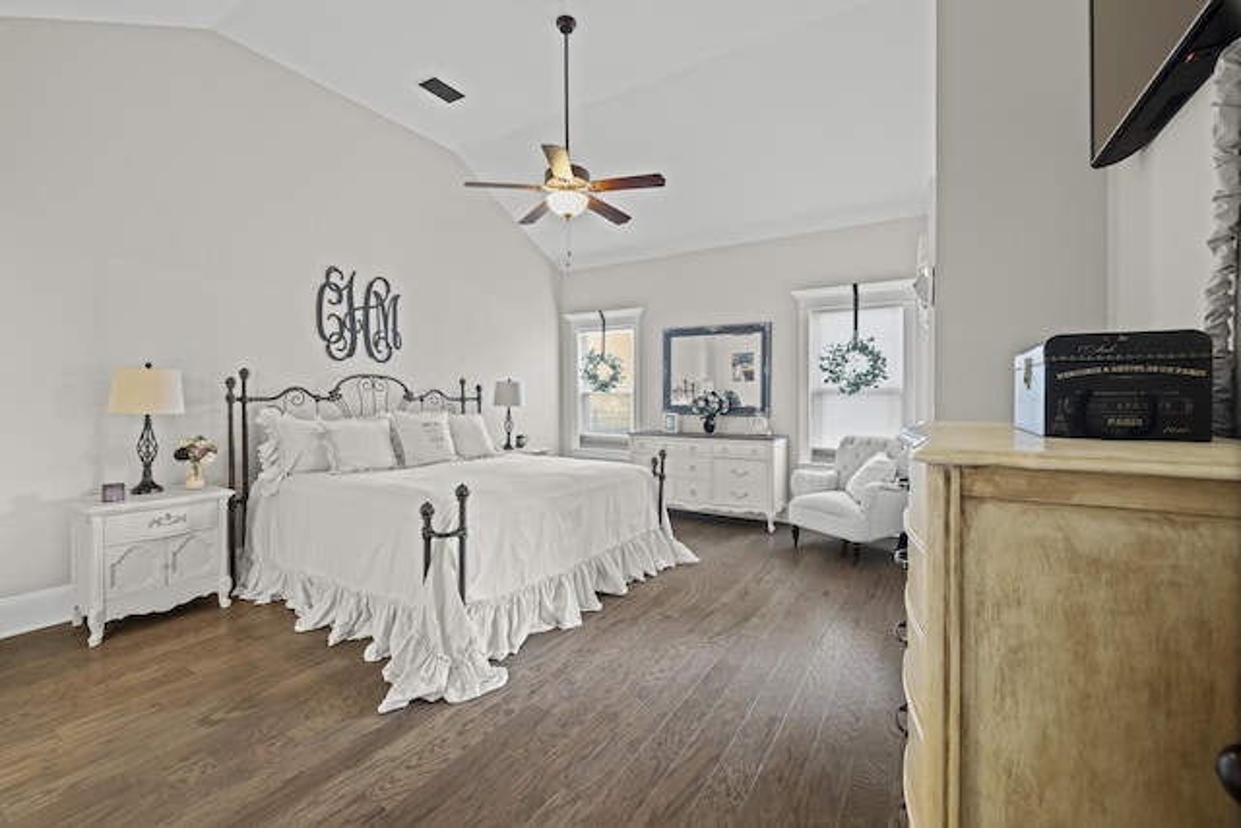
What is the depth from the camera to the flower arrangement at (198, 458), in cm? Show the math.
Edges: (196, 435), (196, 488)
Physical size across the line of sight ≈ 33.7 cm
Size in pixels = 488 - 435 = 53 px
Focal length ≈ 570 px
Distance from the camera = focal length * physical size / size in pixels = 570 * 33.7 / 53 = 362.4 cm
